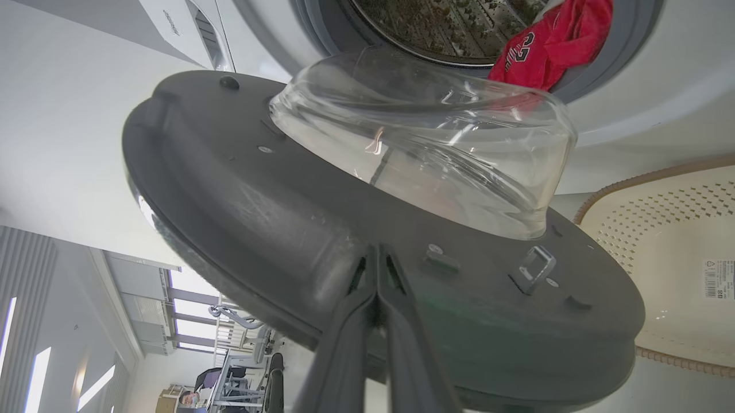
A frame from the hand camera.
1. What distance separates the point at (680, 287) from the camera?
14.1 inches
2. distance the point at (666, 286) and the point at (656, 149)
7.2 inches
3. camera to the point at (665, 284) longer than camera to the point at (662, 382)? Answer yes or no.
No
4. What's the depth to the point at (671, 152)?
13.7 inches
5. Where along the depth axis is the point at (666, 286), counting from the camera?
14.2 inches
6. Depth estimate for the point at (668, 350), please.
12.5 inches
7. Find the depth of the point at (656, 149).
13.9 inches
